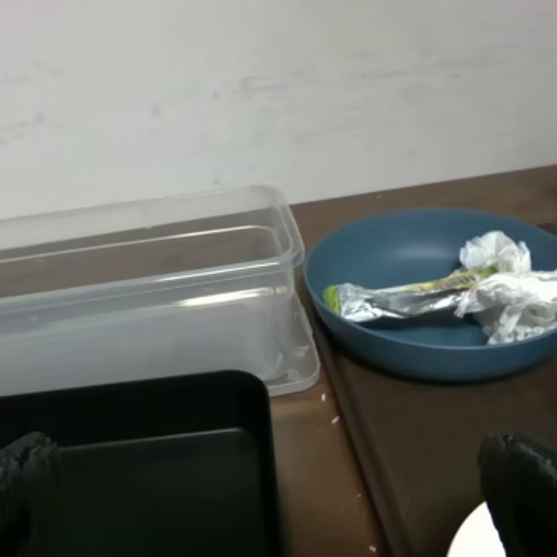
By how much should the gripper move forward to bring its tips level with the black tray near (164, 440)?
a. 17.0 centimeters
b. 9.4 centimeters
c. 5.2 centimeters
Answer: a
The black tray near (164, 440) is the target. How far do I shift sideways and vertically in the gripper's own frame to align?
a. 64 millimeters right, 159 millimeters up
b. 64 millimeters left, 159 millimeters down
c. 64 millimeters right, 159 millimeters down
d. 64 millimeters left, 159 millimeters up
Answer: b
